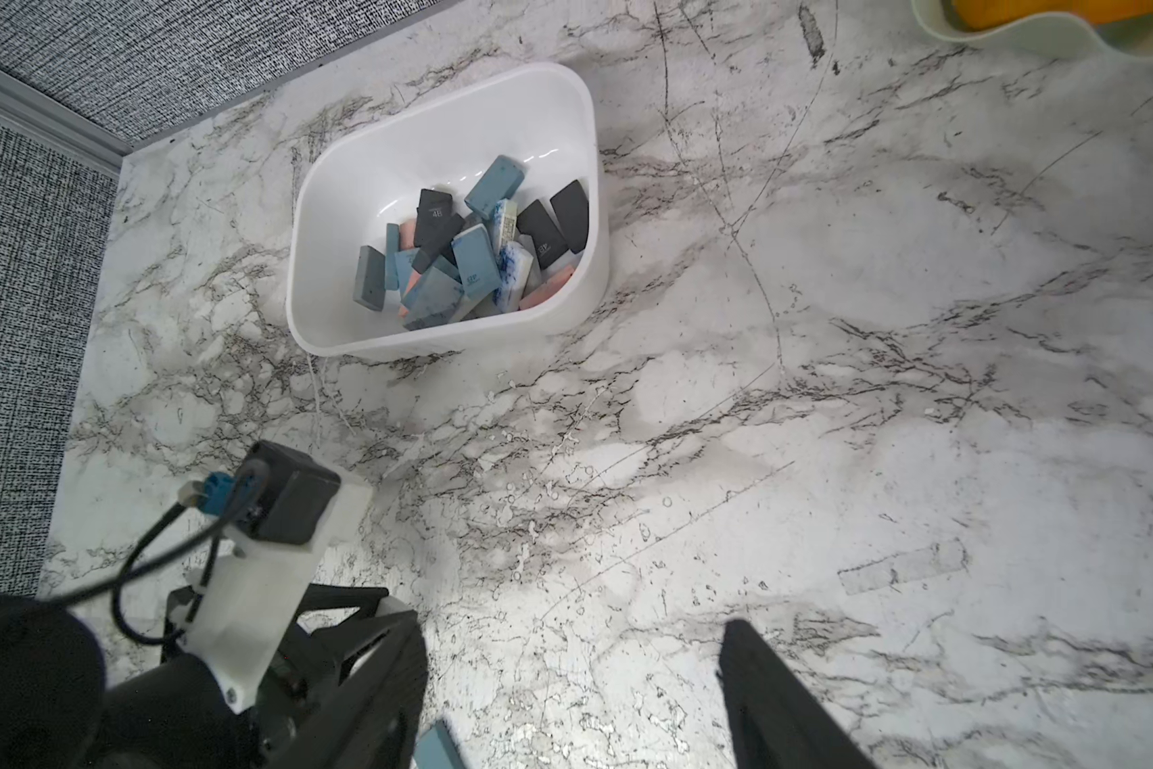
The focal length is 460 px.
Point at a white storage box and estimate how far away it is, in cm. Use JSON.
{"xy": [522, 116], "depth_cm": 33.1}
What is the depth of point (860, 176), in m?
0.28
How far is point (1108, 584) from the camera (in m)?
0.21
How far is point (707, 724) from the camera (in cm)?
25.2
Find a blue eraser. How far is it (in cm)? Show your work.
Pixel: (500, 181)
Edge pixels: (475, 212), (515, 162)
Size in the image = sqrt((515 - 475)^2 + (212 - 162)^2) = 64 px
Actual size ≈ 4.9 cm
Distance = focal length * actual size / size in the image = 460 * 4.9 / 64 = 35.2 cm
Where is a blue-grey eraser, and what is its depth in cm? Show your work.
Pixel: (369, 283)
Edge pixels: (367, 307), (375, 249)
Size in the image = sqrt((375 - 367)^2 + (307 - 249)^2) = 59 px
Actual size ≈ 4.7 cm
Distance = focal length * actual size / size in the image = 460 * 4.7 / 59 = 36.6 cm
